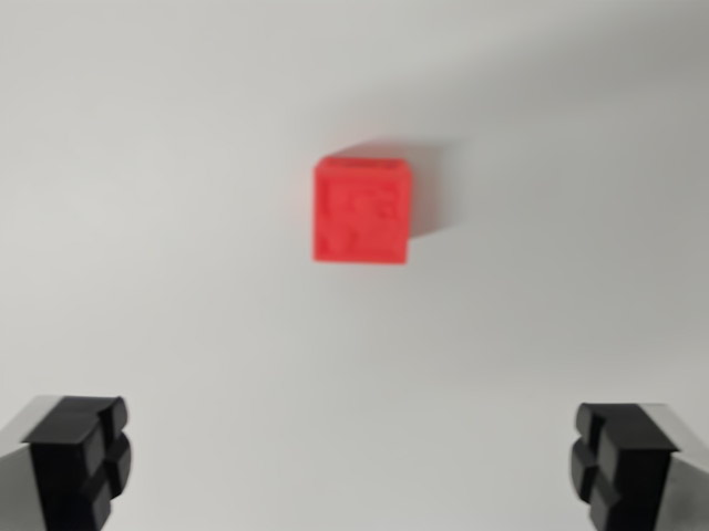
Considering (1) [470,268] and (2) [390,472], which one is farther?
(2) [390,472]

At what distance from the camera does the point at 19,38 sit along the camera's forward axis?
0.33 meters

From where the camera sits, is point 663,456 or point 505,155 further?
point 505,155

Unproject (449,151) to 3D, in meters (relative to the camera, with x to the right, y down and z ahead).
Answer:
(0.053, -0.072, 0.349)

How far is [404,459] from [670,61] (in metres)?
0.31

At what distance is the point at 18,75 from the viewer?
336 millimetres

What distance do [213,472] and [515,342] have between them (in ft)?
0.78

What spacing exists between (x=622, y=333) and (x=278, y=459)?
0.26 meters

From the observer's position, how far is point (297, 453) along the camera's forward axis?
1.347 feet

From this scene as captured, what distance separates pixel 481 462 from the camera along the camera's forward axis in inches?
16.27

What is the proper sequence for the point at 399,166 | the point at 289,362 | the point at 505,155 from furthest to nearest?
1. the point at 289,362
2. the point at 505,155
3. the point at 399,166

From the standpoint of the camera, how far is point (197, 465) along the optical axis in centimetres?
41.3

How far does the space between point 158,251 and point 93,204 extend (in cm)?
4.9

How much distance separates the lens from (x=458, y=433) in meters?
0.41

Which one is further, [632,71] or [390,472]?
[390,472]

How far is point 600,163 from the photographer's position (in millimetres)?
351

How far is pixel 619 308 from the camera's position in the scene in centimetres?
37.9

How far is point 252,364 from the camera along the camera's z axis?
390 mm

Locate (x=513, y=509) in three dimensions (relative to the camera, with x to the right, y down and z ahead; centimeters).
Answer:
(11.2, 18.3, 42.5)

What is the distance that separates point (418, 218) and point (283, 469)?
0.21m

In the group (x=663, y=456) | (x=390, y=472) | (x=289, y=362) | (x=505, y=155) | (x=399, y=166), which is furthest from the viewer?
(x=390, y=472)

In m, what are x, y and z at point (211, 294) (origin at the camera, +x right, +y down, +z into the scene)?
(-0.102, 0.018, 0.376)

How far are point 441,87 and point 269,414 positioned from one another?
250 mm
